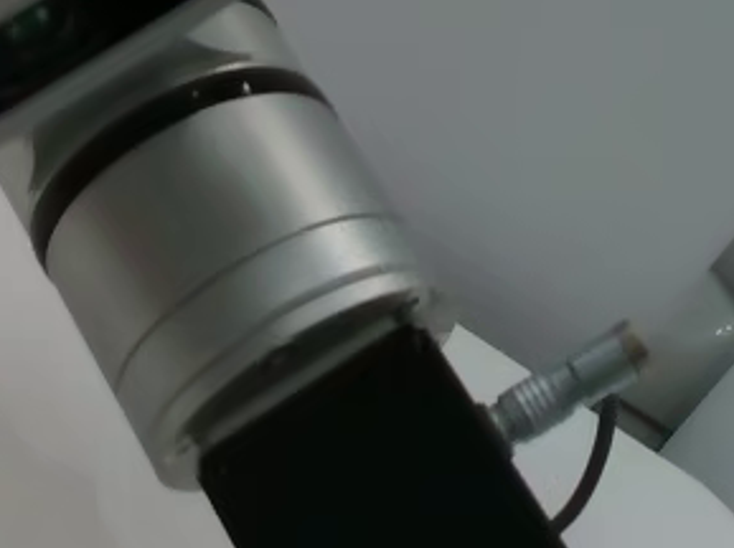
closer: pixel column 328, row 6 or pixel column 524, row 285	pixel column 328, row 6
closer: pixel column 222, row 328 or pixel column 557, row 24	pixel column 222, row 328
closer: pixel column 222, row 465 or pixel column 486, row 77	pixel column 222, row 465
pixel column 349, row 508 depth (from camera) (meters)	0.203
